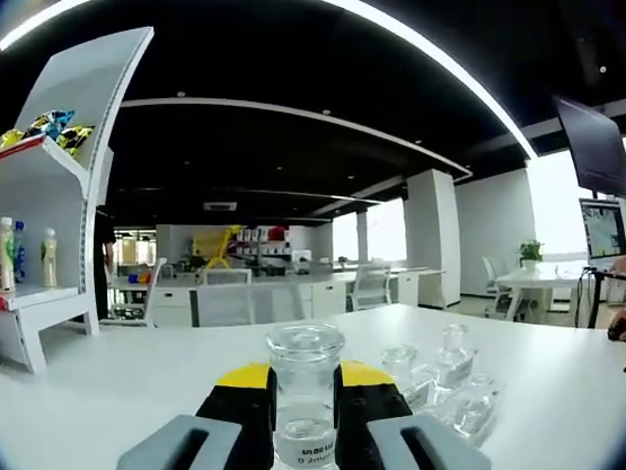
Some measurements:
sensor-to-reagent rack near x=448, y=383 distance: 219 mm
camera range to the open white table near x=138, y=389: 291 mm
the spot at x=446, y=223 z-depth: 3813 mm
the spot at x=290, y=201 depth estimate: 5249 mm
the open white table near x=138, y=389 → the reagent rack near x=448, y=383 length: 523 mm
